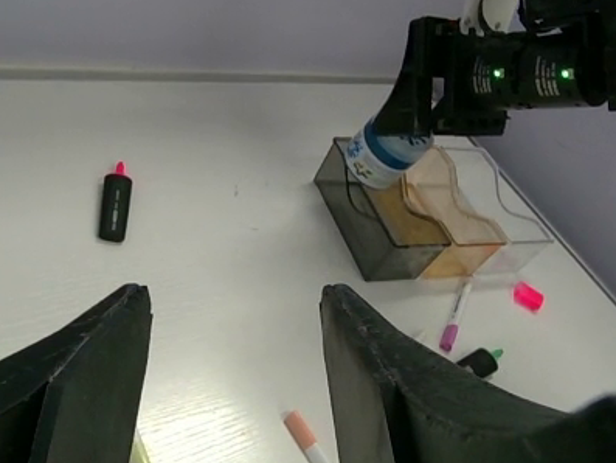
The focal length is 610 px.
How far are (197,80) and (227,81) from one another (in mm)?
45

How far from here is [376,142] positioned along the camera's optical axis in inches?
23.86

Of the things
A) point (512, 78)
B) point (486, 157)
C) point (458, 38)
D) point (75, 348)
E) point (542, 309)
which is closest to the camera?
point (75, 348)

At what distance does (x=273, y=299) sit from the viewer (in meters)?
0.577

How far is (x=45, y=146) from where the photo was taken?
57.7 cm

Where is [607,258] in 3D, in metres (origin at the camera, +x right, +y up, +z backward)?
(0.416, -0.038, -0.881)

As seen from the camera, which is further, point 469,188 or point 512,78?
point 469,188

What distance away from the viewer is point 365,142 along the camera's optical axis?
62.3cm

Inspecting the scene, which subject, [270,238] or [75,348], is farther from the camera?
[270,238]

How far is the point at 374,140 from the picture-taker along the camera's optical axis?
1.992 ft

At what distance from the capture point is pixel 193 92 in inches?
29.16

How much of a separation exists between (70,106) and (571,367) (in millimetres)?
620

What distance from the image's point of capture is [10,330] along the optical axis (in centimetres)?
44.0

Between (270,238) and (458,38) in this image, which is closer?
(458,38)

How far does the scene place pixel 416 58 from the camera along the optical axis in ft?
1.725

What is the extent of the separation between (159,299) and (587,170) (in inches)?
25.82

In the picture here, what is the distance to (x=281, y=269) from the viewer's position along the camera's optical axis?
1.988 feet

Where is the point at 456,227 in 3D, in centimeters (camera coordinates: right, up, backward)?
(16.2, 0.4, -68.3)

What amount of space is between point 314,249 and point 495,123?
21.8 cm

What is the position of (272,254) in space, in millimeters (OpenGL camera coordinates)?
(-37, -23, -614)

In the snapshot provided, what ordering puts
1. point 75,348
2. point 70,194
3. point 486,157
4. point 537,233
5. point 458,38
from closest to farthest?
point 75,348 < point 458,38 < point 70,194 < point 537,233 < point 486,157

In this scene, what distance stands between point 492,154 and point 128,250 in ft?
2.198

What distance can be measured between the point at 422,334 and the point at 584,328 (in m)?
0.252
